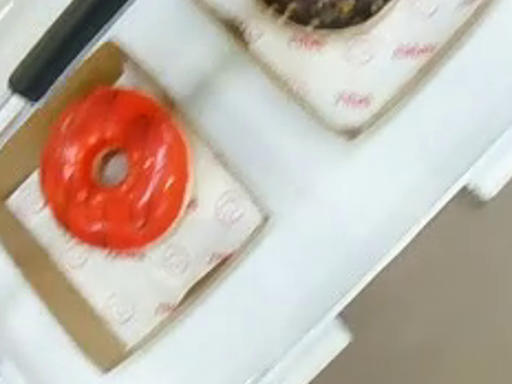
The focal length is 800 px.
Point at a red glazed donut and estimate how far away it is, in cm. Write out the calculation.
Location: (113, 153)
Edge pixels: (114, 89), (114, 250)
Apparent size = 250 − 89 = 161 px
Actual size ≈ 8.9 cm
Depth = focal length × actual size / apparent size = 800 × 8.9 / 161 = 44.2 cm
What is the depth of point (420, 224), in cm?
41.4
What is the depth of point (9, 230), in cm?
46.1
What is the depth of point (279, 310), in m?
0.44
